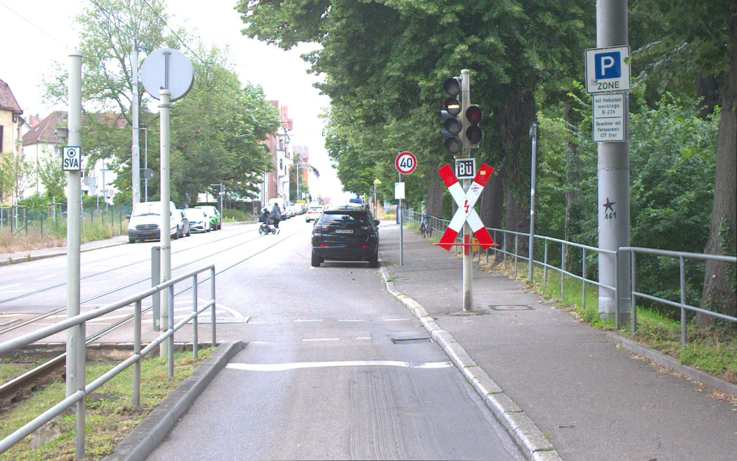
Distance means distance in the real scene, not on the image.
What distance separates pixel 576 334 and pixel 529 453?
25.5 ft

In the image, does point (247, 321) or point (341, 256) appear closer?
point (247, 321)

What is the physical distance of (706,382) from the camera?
10.5 m

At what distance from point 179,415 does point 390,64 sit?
57.8 ft

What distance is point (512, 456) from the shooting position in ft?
27.7

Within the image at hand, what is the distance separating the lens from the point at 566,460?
7755 mm

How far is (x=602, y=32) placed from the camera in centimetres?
2662

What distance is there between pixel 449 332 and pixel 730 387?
24.3 ft

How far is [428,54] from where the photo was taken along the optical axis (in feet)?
82.4

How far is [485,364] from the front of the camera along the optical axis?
42.5ft

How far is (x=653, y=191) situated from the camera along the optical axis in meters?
21.7

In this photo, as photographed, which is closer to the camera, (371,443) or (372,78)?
(371,443)

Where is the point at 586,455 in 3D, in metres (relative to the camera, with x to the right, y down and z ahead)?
(1.32, 1.37, 7.89)

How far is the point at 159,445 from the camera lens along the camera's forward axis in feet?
27.6

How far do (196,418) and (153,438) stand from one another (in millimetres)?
1438

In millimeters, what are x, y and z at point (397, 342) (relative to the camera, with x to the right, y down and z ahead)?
(398, 1448, 16469)

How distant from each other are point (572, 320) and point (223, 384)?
721 centimetres

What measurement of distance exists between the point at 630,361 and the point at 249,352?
4.62 meters

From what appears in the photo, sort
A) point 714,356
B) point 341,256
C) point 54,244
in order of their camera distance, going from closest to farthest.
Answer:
point 714,356 < point 341,256 < point 54,244

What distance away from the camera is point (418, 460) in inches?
325

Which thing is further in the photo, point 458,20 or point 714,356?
point 458,20

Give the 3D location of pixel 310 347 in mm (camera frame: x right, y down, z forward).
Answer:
(-673, 1464, 16003)

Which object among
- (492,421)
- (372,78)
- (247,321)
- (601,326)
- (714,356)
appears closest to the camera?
(492,421)
